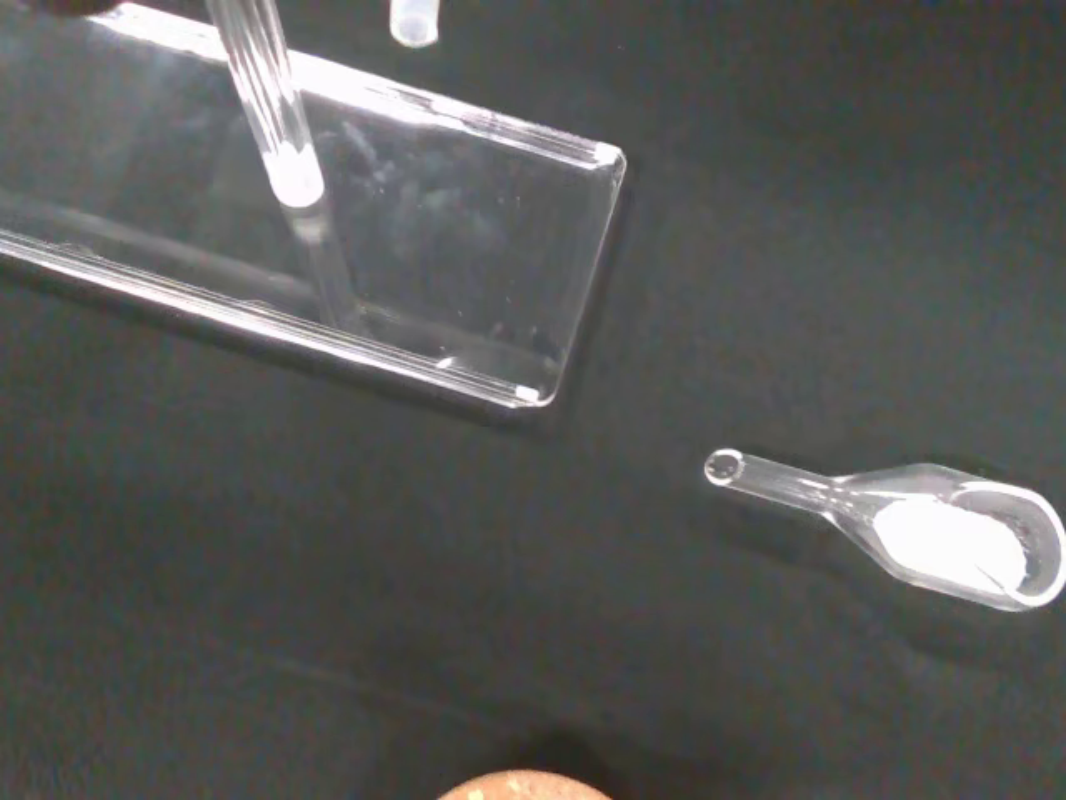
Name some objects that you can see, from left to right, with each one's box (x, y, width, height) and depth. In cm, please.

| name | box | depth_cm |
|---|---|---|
| clear glass tray | [0, 3, 625, 405] | 33.3 |
| glass weighing funnel | [705, 448, 361, 164] | 30.7 |

